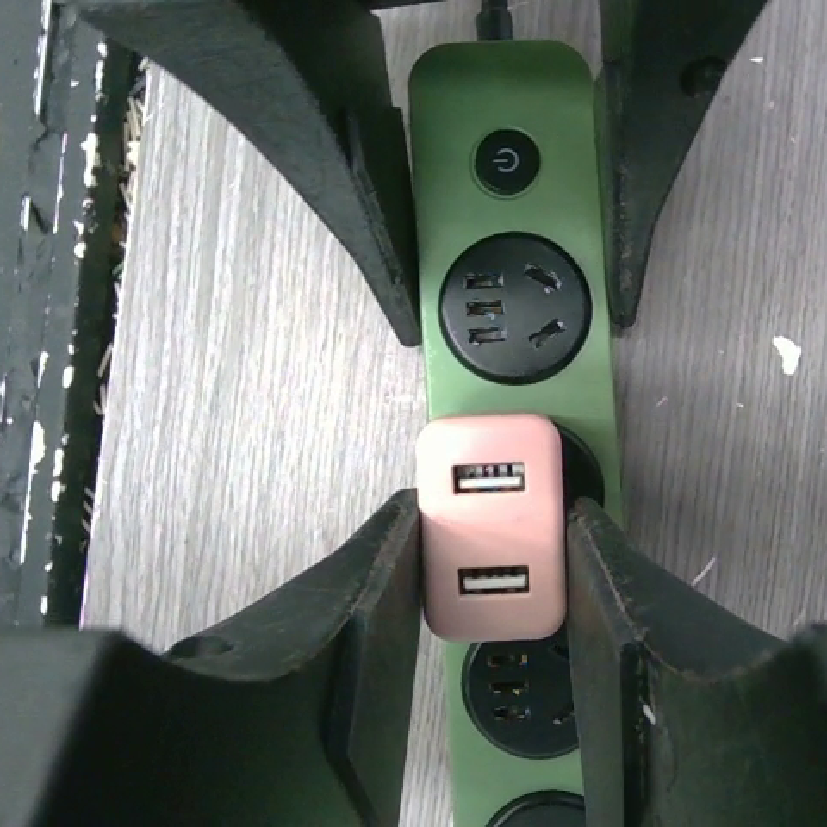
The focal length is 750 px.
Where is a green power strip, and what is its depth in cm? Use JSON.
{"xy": [507, 87], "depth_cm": 17.7}
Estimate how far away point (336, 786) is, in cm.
7.1
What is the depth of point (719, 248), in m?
0.21
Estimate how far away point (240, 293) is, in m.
0.21
